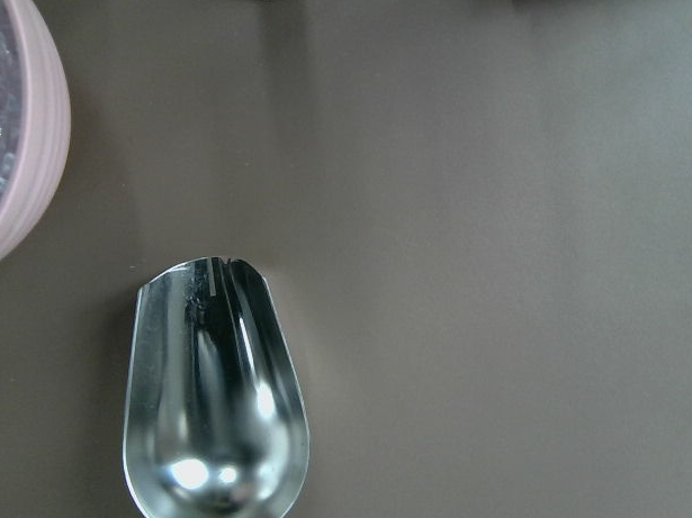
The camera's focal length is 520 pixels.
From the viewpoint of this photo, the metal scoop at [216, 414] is 28.3 centimeters away.
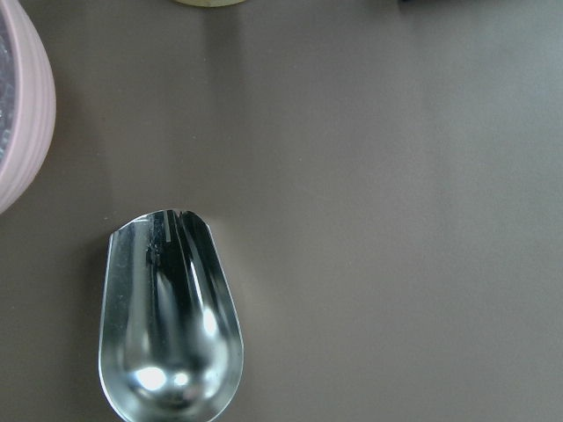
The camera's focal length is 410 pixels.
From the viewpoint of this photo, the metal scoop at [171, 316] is 28.5 centimeters away.
